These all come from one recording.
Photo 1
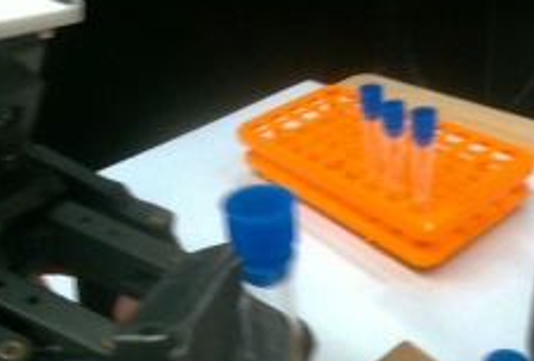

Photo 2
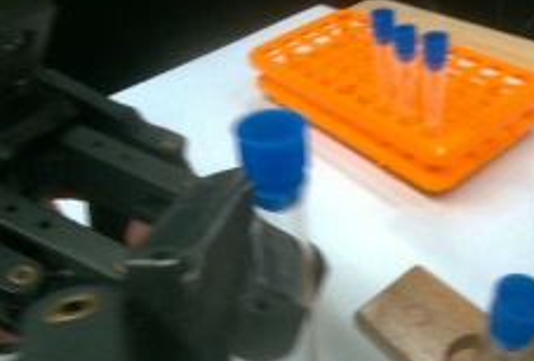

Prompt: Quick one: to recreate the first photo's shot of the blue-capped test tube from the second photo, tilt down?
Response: no

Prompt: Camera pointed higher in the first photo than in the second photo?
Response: yes

